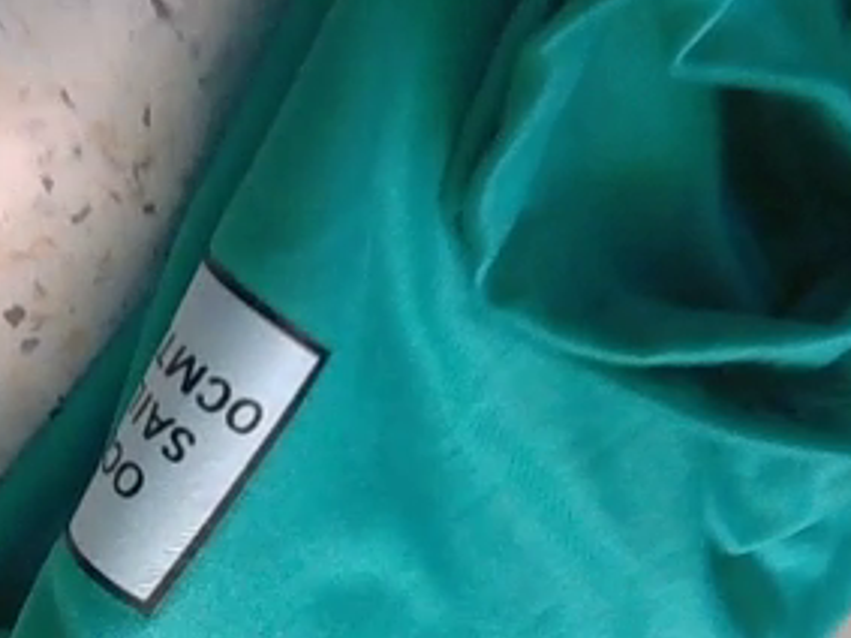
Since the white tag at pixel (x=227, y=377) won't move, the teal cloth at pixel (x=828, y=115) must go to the left in the image to meet it.
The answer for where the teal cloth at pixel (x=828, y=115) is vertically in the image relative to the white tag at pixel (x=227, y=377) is up.
